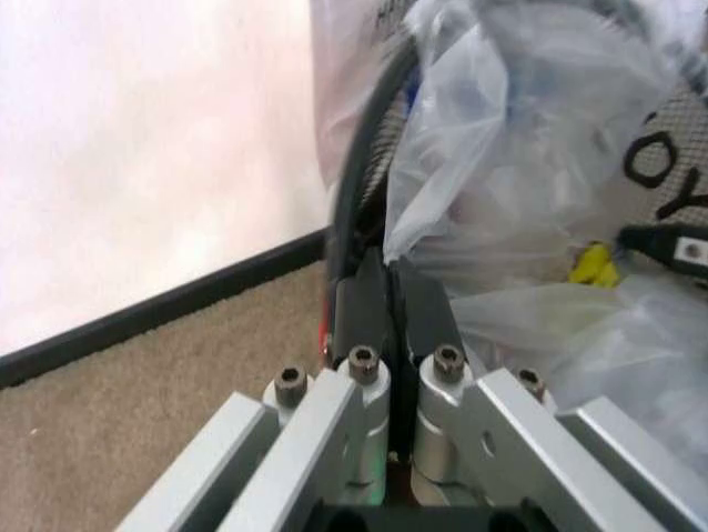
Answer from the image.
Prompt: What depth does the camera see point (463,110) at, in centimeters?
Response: 13.7

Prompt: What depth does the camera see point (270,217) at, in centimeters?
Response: 50.8

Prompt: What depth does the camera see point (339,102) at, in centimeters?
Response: 34.0

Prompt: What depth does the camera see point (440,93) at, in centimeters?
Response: 13.6

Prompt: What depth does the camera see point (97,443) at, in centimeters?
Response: 48.2

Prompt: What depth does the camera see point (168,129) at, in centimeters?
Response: 37.7

